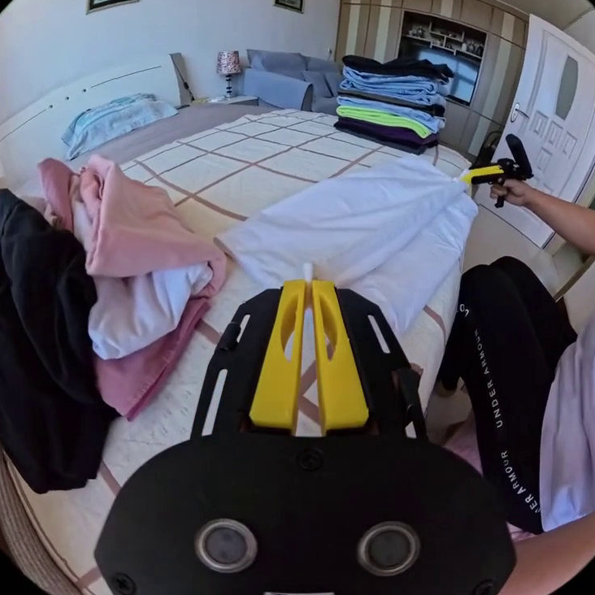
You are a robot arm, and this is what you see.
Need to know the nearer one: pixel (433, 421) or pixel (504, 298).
pixel (504, 298)
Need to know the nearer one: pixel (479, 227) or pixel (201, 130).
pixel (201, 130)
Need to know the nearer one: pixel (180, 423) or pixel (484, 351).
pixel (180, 423)
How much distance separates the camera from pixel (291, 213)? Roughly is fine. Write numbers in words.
thirty-one centimetres
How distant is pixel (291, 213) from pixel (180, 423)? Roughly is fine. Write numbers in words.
twenty-nine centimetres
